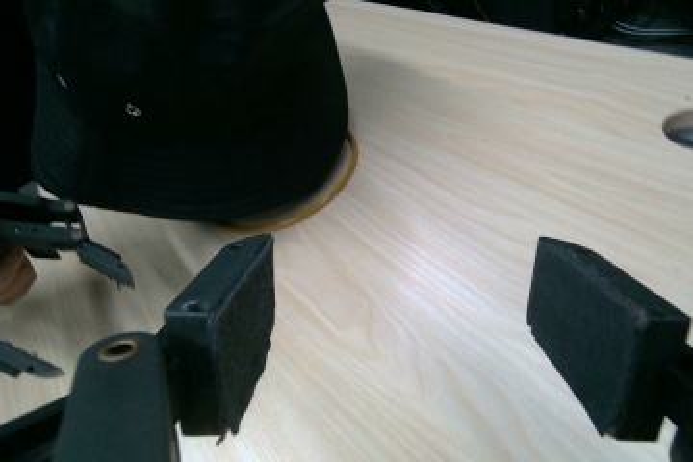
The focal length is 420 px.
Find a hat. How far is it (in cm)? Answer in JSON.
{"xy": [185, 99], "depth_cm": 24.8}
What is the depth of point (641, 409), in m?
0.07
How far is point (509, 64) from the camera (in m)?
0.41
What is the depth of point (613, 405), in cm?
7.2
